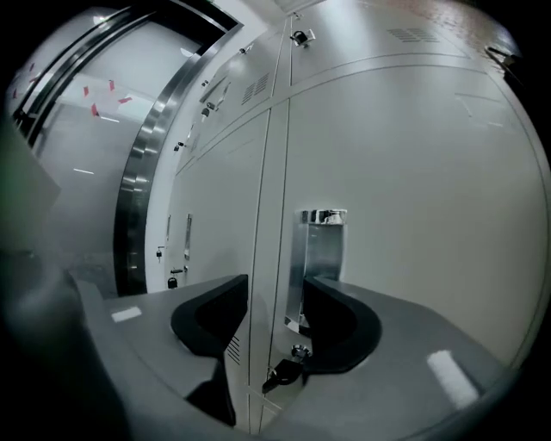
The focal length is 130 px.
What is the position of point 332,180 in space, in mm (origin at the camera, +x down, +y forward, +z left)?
(-33, 109, -52)

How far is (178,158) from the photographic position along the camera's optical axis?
52.3cm

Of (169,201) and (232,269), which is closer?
(232,269)

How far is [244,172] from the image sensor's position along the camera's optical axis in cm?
18.2

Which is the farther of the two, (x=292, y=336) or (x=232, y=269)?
(x=232, y=269)

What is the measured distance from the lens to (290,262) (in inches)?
4.86

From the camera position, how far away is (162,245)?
0.47 m

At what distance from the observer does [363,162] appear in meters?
0.09

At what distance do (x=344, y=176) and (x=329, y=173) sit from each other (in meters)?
0.01

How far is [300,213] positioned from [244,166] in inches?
4.72

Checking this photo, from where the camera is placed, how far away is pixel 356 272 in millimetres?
87

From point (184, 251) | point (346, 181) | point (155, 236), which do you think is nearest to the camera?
point (346, 181)

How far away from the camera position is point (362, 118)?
0.308ft

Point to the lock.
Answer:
(288,372)

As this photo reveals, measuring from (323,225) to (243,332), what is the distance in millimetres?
181

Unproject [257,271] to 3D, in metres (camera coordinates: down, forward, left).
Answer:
(0.064, 0.145, 0.020)

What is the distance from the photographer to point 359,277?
0.278 ft

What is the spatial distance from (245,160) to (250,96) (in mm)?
173
